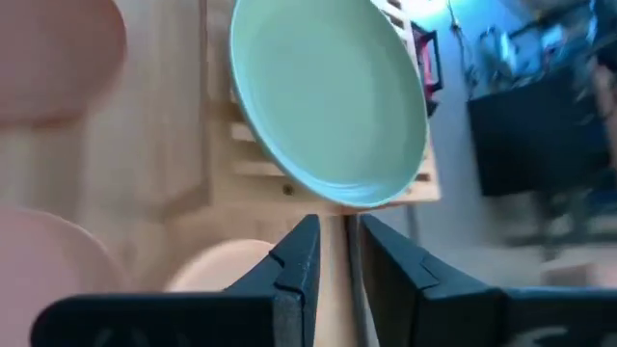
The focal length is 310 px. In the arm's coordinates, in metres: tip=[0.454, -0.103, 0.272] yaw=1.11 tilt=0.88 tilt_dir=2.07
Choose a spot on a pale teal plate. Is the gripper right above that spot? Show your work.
Pale teal plate: pixel (329, 90)
Where the gripper would land: (173, 261)
Gap right in the image ≈ 0.076 m
Gap up in the image ≈ 0.142 m
Image right, in the arm's axes = (cos(yaw), sin(yaw)) = (cos(1.11), sin(1.11)) = (0.445, 0.896)
Image up, in the arm's axes = (-sin(yaw), cos(yaw)) = (-0.896, 0.445)
Move = gap right * image right + gap up * image up = 0.076 * (0.445, 0.896) + 0.142 * (-0.896, 0.445) = (-0.093, 0.131) m
Goal = tip + move = (0.454, -0.103) + (-0.093, 0.131) = (0.361, 0.028) m
Length of the move = sqrt((-0.093)^2 + 0.131^2) = 0.161 m
Lined up (within 0.02 m)? 0.161 >= 0.02, so no
